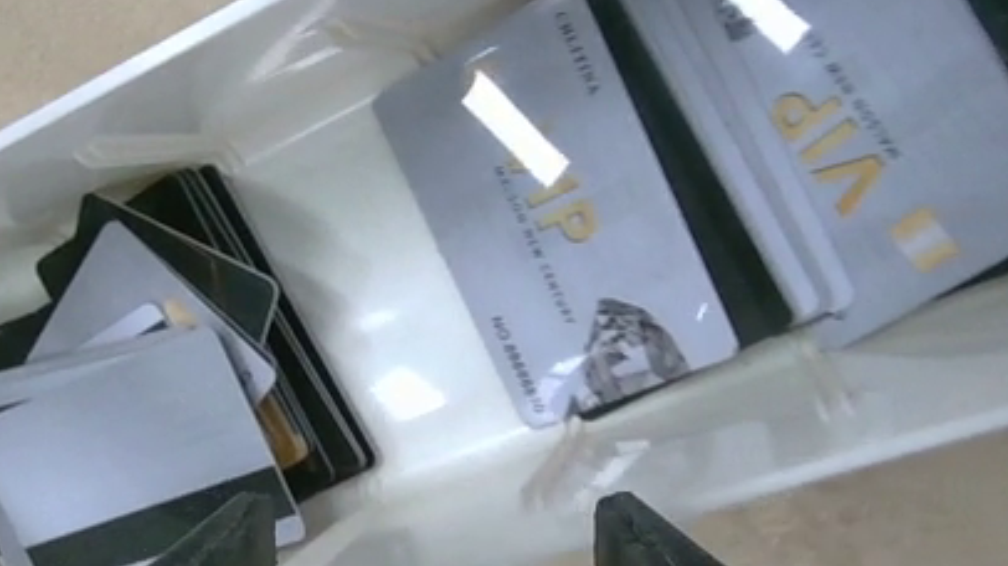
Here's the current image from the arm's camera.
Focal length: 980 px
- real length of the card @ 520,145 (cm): 8.5
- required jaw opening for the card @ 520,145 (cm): 5.3
